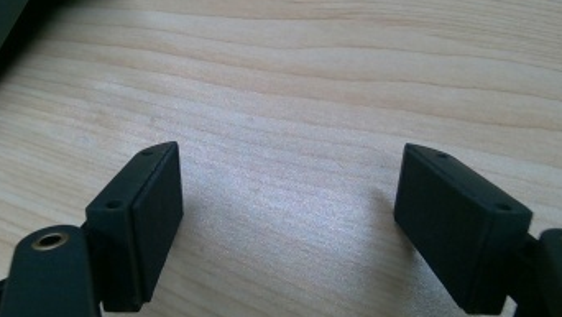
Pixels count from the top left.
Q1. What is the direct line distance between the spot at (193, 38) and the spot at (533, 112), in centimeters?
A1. 12.7 cm

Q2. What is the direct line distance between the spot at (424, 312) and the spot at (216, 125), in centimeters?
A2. 8.4 cm

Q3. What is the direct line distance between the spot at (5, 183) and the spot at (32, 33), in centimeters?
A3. 6.6 cm

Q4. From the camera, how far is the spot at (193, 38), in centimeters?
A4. 13.8 cm

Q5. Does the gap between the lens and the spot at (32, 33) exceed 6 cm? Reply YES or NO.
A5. YES

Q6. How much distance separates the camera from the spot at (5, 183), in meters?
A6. 0.107 m

